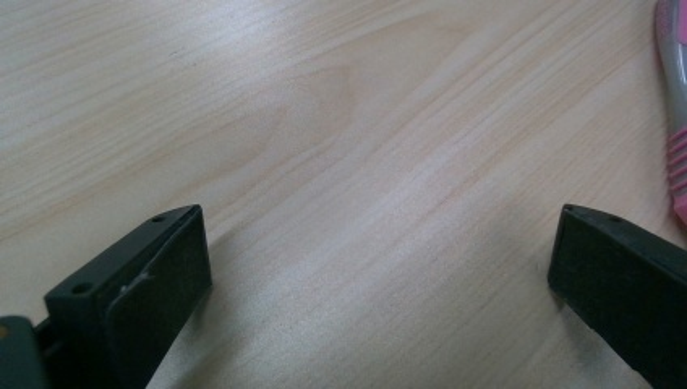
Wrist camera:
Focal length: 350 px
between pixel x=138, y=203 and pixel x=311, y=359 which is further from camera
pixel x=138, y=203

Of the two, pixel x=584, y=344 and pixel x=647, y=112, which one is farther back?
pixel x=647, y=112

Which would the camera see as farther away: pixel x=315, y=226 or pixel x=235, y=39?
pixel x=235, y=39

Quick check: how far is pixel x=504, y=211 from pixel x=311, y=359? Measure in cm. Leave out the unit.
7.0

Tell me the distance from the camera to pixel x=504, y=211. Measure in cm. Leave out the unit.
10.7

Distance of pixel x=315, y=226 relative to pixel x=138, y=203? Measure in cm. Leave out the unit.
5.6

